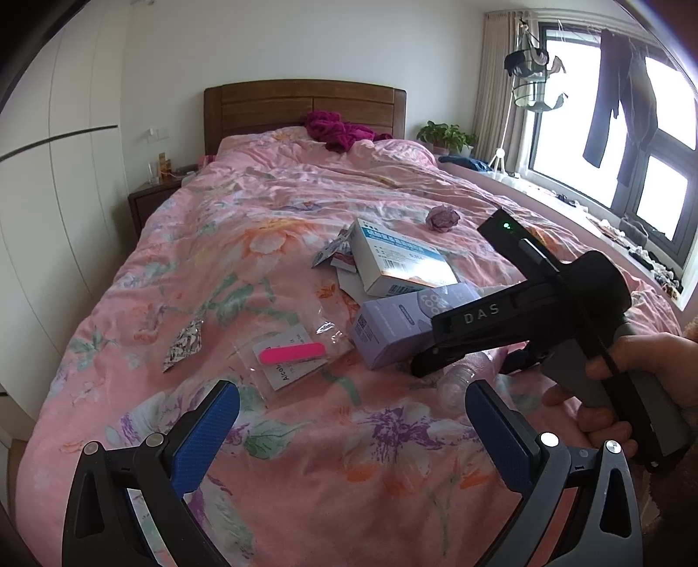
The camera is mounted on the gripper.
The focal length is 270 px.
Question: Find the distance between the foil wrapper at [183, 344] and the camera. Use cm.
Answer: Its depth is about 23.7 centimeters.

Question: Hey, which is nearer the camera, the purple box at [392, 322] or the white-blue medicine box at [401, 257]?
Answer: The purple box is closest.

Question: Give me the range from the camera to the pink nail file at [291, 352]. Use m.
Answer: I'd say 0.190 meters.

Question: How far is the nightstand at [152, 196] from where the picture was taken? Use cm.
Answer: The nightstand at [152, 196] sits about 114.1 centimeters away.

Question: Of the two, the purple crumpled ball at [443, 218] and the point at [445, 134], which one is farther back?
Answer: The point at [445, 134], it's more distant.

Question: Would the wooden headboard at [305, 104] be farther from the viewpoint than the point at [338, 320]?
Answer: Yes.

